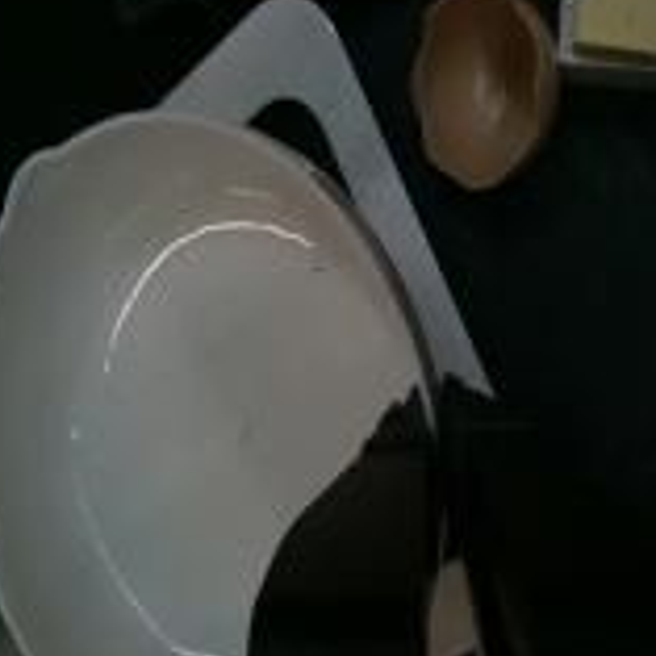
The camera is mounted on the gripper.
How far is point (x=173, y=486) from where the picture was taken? 169 mm from the camera.
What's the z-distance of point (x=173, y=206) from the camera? Depth: 157 mm.
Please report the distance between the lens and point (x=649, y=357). It's 180 mm away.
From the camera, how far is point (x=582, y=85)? 185 mm.
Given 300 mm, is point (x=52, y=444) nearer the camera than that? yes
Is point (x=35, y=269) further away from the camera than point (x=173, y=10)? no
